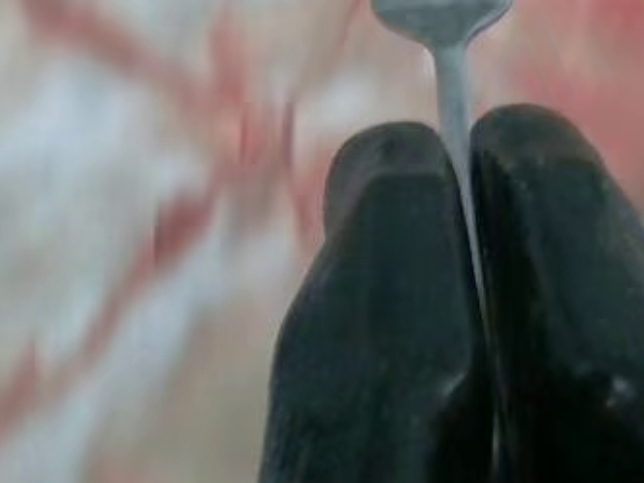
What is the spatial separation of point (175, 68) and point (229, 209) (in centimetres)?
7.5

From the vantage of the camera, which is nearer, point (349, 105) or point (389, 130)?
point (389, 130)

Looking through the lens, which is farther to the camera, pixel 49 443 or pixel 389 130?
pixel 49 443

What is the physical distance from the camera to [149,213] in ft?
0.670

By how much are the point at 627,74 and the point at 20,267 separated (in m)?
0.168

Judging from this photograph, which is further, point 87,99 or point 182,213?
point 87,99

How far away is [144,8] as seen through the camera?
286 mm

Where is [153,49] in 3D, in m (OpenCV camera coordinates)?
(-0.057, -0.065, 0.264)

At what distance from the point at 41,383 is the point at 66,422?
0.043 ft

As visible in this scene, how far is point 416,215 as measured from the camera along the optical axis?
0.072 metres

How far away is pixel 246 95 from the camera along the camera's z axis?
0.769 ft

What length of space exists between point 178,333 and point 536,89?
0.380 ft

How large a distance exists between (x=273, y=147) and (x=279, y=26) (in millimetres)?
66

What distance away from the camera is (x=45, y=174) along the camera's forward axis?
22.5cm

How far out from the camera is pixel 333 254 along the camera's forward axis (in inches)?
2.89

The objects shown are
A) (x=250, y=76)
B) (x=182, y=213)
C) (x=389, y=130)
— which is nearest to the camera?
(x=389, y=130)

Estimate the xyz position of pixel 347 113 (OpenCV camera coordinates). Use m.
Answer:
(0.007, -0.037, 0.219)

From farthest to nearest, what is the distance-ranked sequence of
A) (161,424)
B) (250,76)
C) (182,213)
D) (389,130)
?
1. (250,76)
2. (182,213)
3. (161,424)
4. (389,130)

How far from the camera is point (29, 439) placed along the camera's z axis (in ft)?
0.534

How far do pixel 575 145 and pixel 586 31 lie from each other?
0.164m

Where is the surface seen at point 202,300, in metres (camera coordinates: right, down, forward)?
(-0.027, 0.013, 0.180)

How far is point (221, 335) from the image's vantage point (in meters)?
0.172

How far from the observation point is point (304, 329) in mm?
70
